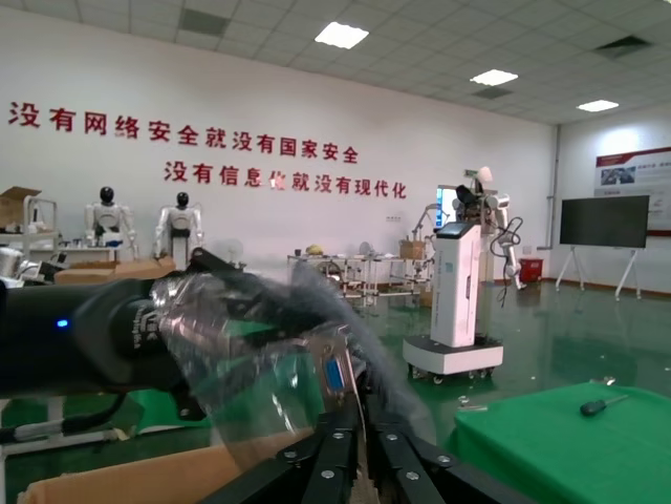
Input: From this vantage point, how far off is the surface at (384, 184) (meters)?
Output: 7.95
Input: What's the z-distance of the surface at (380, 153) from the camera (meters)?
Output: 7.87
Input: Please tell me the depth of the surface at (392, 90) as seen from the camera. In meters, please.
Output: 7.88
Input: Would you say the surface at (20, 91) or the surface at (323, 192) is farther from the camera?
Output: surface at (323, 192)
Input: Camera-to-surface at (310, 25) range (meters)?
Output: 5.53
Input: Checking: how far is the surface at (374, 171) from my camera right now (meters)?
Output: 7.85
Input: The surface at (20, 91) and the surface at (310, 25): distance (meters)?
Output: 4.04
